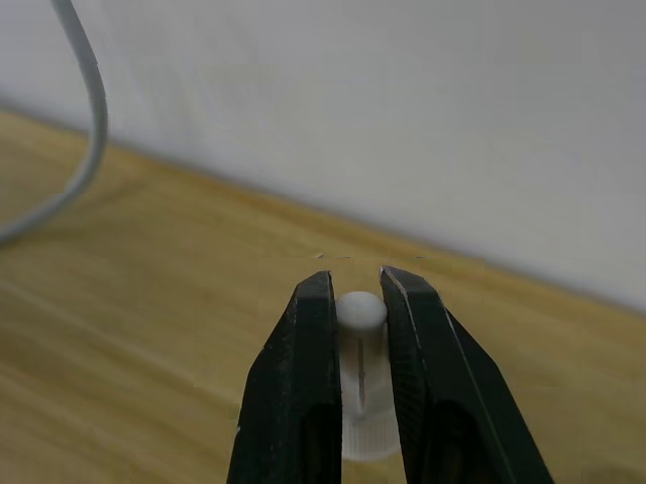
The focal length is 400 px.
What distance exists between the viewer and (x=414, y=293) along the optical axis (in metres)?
0.081

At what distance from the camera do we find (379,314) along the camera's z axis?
0.287 feet

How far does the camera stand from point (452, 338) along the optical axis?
7.0 cm

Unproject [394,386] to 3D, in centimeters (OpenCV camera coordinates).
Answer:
(1.4, 3.0, 7.9)

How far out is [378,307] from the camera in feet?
0.291

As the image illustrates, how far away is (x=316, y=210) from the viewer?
0.281m

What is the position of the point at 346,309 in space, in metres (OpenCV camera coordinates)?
(0.005, 0.016, 0.090)

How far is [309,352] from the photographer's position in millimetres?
67

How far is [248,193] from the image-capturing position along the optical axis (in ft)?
0.932

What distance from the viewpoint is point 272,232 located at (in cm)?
26.3

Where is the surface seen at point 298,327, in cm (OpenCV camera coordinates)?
(-0.5, 1.6, 7.3)

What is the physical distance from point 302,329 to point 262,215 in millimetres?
206

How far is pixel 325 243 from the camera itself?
0.262 meters
